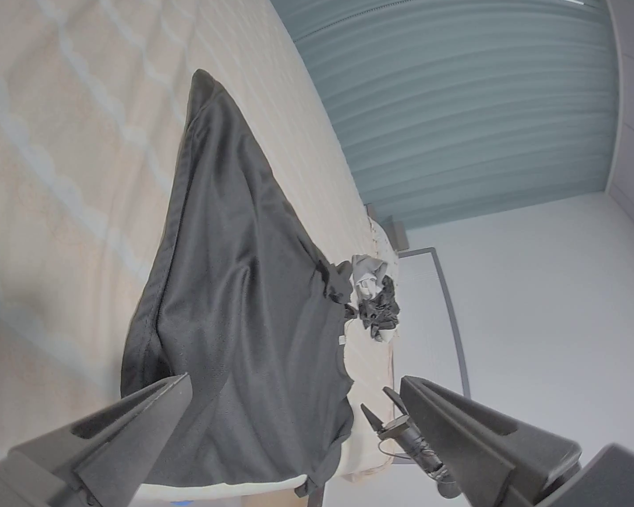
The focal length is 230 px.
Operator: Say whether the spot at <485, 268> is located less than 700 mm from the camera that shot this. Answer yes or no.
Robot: no
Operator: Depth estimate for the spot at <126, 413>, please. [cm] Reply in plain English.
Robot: The spot at <126, 413> has a depth from the camera of 4.4 cm.
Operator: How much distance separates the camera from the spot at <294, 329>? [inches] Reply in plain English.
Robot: The spot at <294, 329> lies at roughly 12.6 in from the camera.
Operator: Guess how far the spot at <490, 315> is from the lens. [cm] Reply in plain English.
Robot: The camera is separated from the spot at <490, 315> by 125.3 cm.
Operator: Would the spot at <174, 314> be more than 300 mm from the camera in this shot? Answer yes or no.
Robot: no
